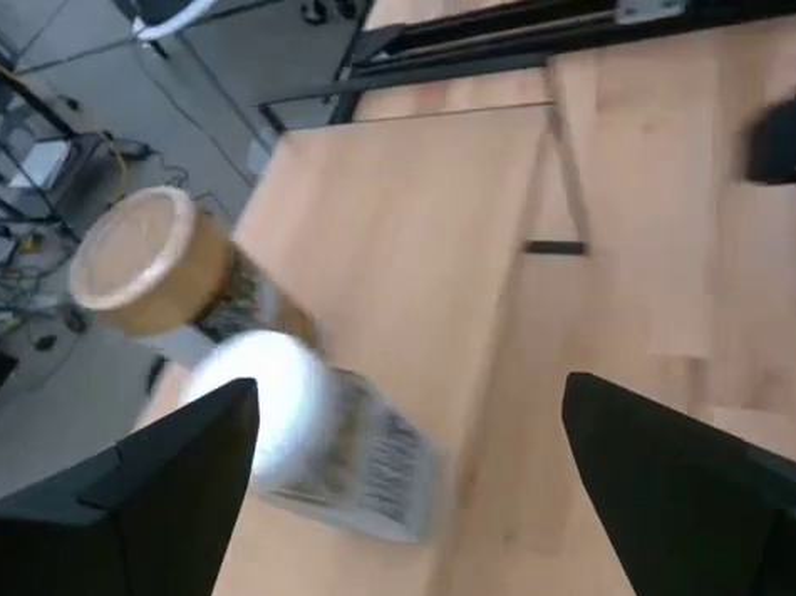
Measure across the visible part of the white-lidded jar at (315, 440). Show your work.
True span ≈ 4.5 cm
Edges: (279, 505), (353, 374)
Span in pixels = √((353 − 279)² + (505 − 374)²) = 150 px
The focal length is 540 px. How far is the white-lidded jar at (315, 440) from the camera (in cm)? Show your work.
Distance = focal length × true span / span in pixels = 540 × 4.5 / 150 = 16.2 cm
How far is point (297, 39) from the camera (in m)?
2.63
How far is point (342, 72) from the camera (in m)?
0.65
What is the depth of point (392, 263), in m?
0.30
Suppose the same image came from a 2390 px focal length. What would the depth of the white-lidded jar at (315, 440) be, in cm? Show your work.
Distance = focal length × true span / span in pixels = 2390 × 4.5 / 150 = 71.7 cm
